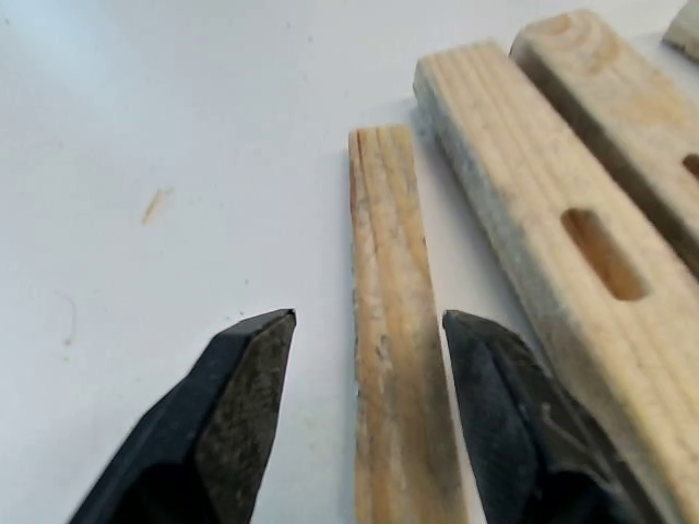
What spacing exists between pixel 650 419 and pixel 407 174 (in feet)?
0.33

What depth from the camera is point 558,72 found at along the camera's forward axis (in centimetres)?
12.8

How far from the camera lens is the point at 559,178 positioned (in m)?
0.10

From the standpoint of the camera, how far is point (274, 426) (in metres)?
0.08

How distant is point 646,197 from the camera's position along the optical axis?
10.2cm

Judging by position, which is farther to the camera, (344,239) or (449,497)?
(344,239)

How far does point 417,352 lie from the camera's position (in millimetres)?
95

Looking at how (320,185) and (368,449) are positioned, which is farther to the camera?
(320,185)

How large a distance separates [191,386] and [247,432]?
0.049 ft

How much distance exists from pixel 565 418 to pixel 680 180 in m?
0.09

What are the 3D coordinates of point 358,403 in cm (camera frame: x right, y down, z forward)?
(0.0, 3.2, 9.0)

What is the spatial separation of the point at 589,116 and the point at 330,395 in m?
0.13

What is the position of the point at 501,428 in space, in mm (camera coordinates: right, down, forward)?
(27, 27, 62)

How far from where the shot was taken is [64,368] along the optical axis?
11.0 centimetres

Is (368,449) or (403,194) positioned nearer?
(368,449)

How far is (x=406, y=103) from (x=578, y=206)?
0.10 meters

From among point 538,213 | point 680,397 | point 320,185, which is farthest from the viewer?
point 320,185

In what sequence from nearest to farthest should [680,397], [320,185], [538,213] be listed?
[680,397] → [538,213] → [320,185]

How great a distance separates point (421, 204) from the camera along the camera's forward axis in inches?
5.08

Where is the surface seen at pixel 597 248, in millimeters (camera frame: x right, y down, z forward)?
(69, -11, 95)

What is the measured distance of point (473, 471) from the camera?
0.254ft

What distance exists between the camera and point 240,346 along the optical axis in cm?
6.8

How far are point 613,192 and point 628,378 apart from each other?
0.190 feet
